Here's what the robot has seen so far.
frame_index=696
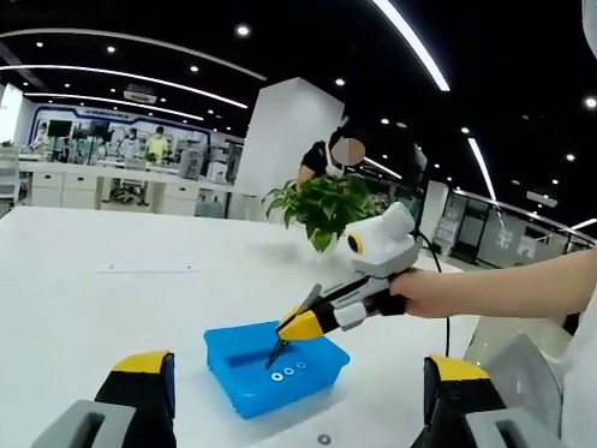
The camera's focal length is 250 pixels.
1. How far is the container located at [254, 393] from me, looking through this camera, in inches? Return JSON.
{"value_in": 8.4}
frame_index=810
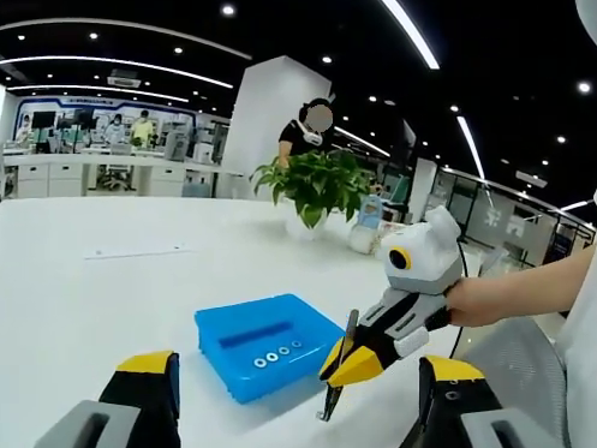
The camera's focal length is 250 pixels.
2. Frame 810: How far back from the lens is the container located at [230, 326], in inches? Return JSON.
{"value_in": 12.4}
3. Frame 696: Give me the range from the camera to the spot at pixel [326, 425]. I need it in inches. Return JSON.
{"value_in": 9.1}
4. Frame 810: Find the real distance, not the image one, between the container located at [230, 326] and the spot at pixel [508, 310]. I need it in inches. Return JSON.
{"value_in": 13.6}
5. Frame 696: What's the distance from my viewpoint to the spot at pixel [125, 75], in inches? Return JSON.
{"value_in": 133.0}
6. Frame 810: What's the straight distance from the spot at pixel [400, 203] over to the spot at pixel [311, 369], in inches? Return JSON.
{"value_in": 79.9}
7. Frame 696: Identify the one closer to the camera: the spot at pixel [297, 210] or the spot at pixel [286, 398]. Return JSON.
{"value": "spot at pixel [286, 398]"}
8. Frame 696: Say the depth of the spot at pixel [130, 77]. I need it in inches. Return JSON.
{"value_in": 146.9}
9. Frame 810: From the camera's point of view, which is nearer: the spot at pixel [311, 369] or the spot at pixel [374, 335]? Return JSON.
{"value": "spot at pixel [374, 335]"}
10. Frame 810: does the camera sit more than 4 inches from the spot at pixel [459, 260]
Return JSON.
{"value": true}
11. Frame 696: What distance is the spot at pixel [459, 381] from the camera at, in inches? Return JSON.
{"value_in": 2.7}
